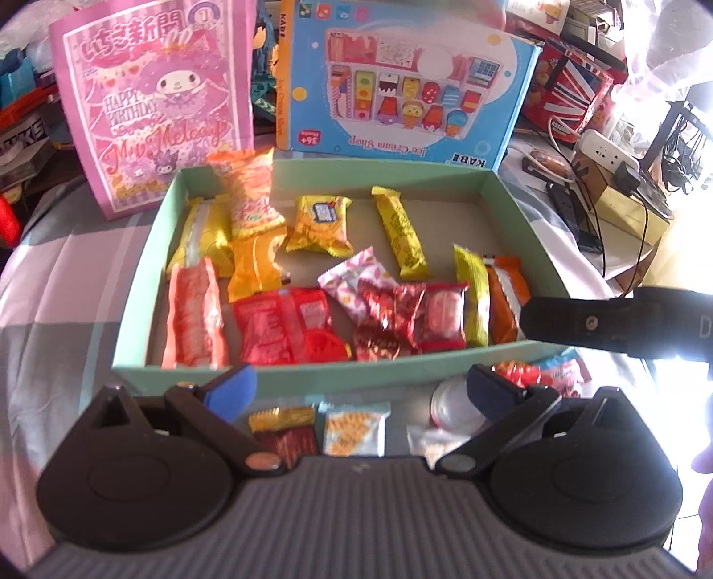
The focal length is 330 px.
Is the surface at [485, 62] at less than 8.5 inches from the camera? Write 1 for yes and 0 for no.
=> 0
Is the surface at [259, 284] at less than 7.2 inches from the camera? Write 1 for yes and 0 for no.
=> 0
Is the surface at [235, 359] at less than 20 inches from the camera? Write 1 for yes and 0 for no.
=> 1
Is the surface at [108, 297] at less than 6.4 inches from the camera? Write 1 for yes and 0 for no.
=> 0
Is the surface at [477, 276] at less than 20 inches from the camera? Write 1 for yes and 0 for no.
=> 1
